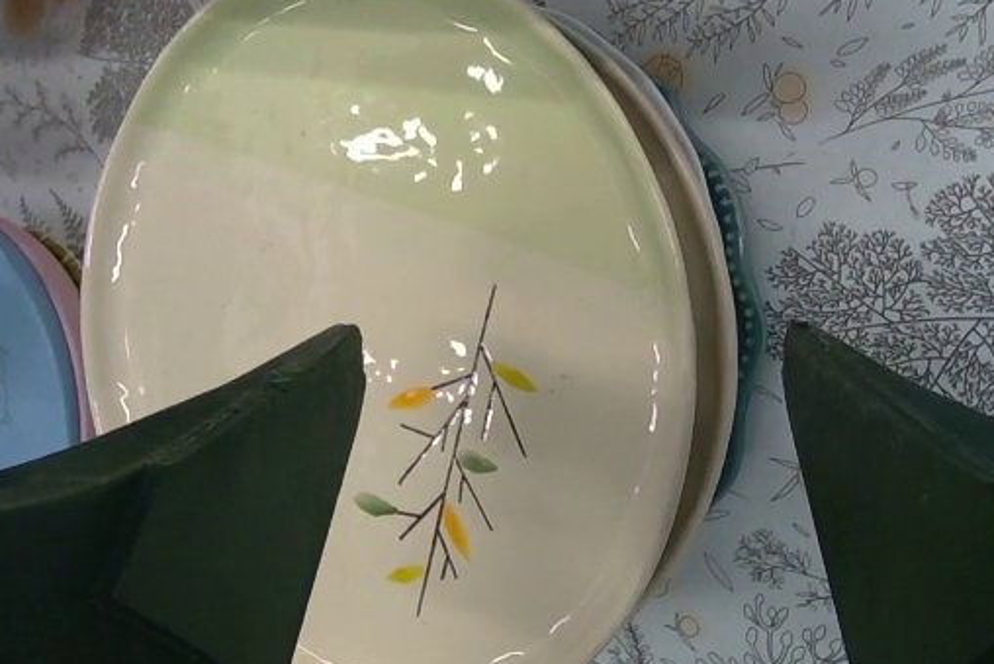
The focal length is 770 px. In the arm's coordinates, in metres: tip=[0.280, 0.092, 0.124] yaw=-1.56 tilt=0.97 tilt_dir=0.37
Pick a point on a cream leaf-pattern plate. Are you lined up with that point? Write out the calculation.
Cream leaf-pattern plate: at (384, 351)
Spot straight below the gripper: (627, 329)
Gap right in the picture ≈ -0.071 m
Gap up in the picture ≈ -0.009 m
Picture right, in the arm's axes = (cos(yaw), sin(yaw)) = (cos(-1.56), sin(-1.56)) = (0.011, -1.000)
Picture up, in the arm's axes = (-sin(yaw), cos(yaw)) = (1.000, 0.011)
Move = gap right × picture right + gap up × picture up = -0.071 × (0.011, -1.000) + (-0.009) × (1.000, 0.011) = (-0.010, 0.071) m
New position = tip + move = (0.280, 0.092) + (-0.010, 0.071) = (0.270, 0.163) m
Length of the move = √((-0.010)² + 0.071²) = 0.072 m
Lined up (within 0.02 m)? 0.072 ≥ 0.02, so no
